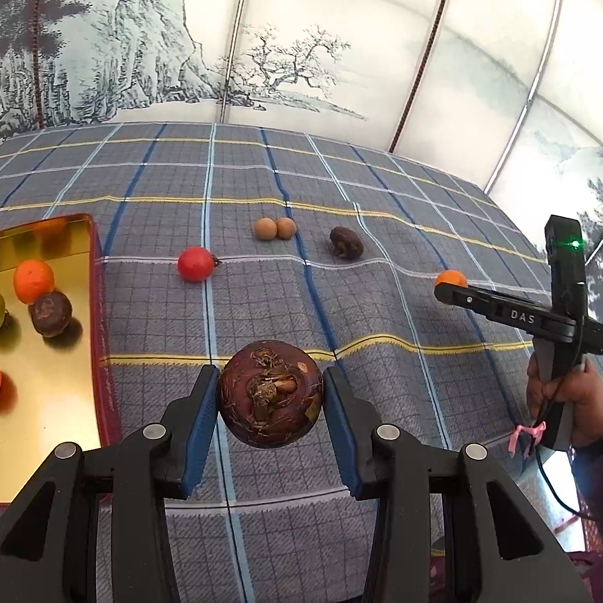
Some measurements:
Q1. With depth measured from the camera, does `depth(the orange near (33, 279)) > depth(the dark brown round fruit near (269, 395))` hold?
A1. yes

Q2. If the photo is rotated 90 degrees clockwise, which ends up farther left: the dark brown round fruit near (269, 395) or the smaller brown fruit near (286, 227)?
A2. the dark brown round fruit

Q3. To have a horizontal scan of the image reach the orange near (33, 279) only after the dark brown round fruit near (269, 395), should it begin at the left or right edge?
A3. right

Q4. If you set aside whichever of the orange near (33, 279) and the smaller brown fruit near (286, 227) is farther from the camera, is the smaller brown fruit near (286, 227) what remains?
A4. no

Q5. Would sliding the orange near (33, 279) a little rightward in the image bring it nearer to the dark brown round fruit near (269, 395)?
A5. yes

Q6. A time-of-flight sensor at the camera times light round trips. Which gives the shorter round trip: the dark brown round fruit near (269, 395) or the smaller brown fruit near (286, 227)?
A6. the dark brown round fruit

